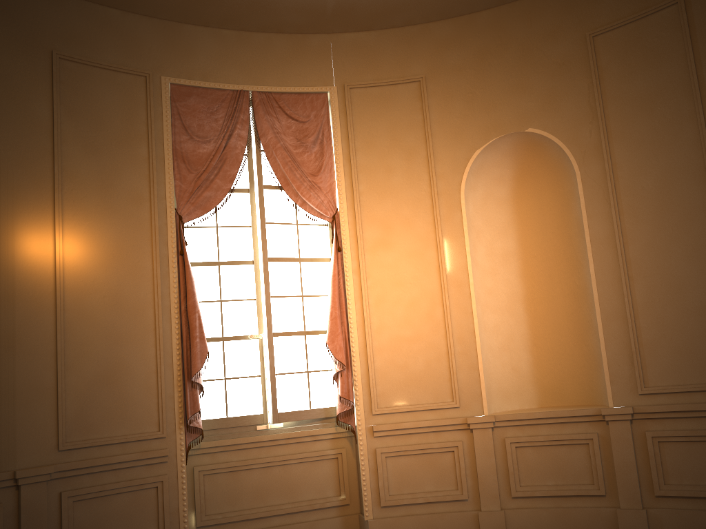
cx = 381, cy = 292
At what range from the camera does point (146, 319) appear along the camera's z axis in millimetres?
4486

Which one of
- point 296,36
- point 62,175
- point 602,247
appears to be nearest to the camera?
point 62,175

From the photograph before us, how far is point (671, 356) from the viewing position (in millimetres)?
4327

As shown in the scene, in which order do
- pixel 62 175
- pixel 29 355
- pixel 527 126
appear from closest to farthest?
1. pixel 29 355
2. pixel 62 175
3. pixel 527 126

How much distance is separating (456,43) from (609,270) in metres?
2.33

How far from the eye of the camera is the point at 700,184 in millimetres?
4270

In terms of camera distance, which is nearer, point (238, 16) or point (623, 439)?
point (623, 439)

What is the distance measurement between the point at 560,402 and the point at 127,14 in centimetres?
467

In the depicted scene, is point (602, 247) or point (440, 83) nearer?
point (602, 247)

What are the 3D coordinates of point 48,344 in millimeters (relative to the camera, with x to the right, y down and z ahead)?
(-2214, 347, 4069)

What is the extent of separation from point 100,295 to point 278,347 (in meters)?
1.38

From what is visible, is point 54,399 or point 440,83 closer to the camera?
point 54,399

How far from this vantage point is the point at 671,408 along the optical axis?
4264 millimetres

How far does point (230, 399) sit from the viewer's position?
4873 mm

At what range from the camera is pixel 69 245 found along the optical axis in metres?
4.26

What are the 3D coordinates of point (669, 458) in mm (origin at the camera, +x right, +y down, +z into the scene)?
(2022, 1165, 4294)

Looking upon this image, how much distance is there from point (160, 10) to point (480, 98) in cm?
266

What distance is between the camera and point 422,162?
5.16m

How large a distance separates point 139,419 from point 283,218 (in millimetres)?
1939

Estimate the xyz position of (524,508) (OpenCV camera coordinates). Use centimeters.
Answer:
(109, 165, 467)

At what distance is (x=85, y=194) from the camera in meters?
4.38

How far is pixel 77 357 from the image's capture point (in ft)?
13.7

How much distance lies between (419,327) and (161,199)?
2250 mm
